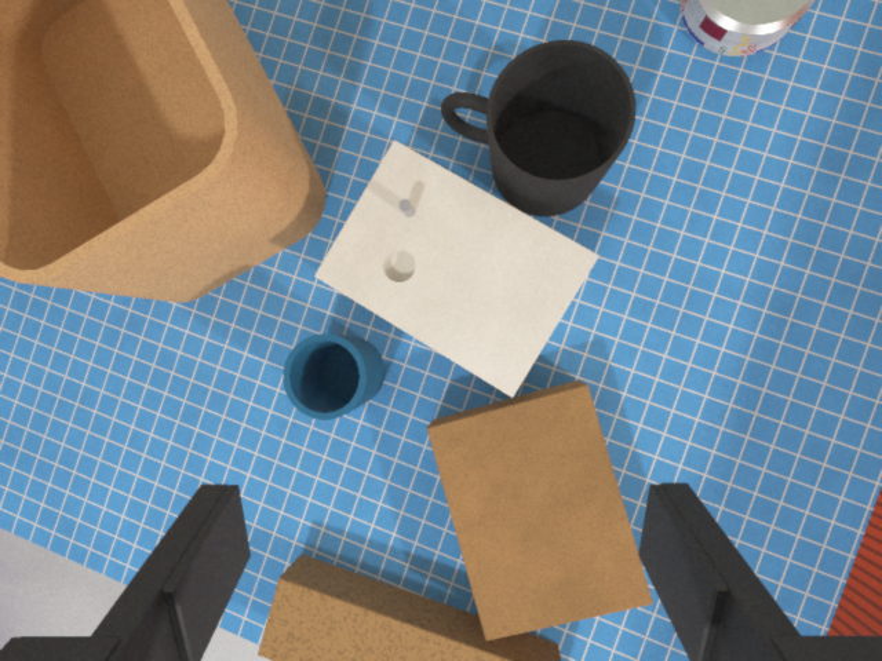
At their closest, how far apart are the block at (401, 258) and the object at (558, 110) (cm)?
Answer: 1.3 centimeters
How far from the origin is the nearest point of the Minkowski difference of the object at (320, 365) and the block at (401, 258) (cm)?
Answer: 2.5 centimeters
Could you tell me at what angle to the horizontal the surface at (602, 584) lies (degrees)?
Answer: 0°
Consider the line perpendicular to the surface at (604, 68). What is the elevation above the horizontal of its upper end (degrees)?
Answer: 2°
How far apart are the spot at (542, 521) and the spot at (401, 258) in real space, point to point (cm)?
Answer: 20.8 centimeters
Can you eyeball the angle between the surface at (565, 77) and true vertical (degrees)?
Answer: 1°
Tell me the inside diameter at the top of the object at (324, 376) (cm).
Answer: 5.0 centimeters
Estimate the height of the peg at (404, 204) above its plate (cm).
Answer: 1.8 centimeters
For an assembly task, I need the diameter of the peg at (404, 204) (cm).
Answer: 0.8 centimeters
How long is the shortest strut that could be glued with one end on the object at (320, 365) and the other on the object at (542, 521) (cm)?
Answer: 4.8 centimeters
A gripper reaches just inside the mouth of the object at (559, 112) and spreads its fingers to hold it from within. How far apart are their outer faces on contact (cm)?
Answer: 8.4 centimeters
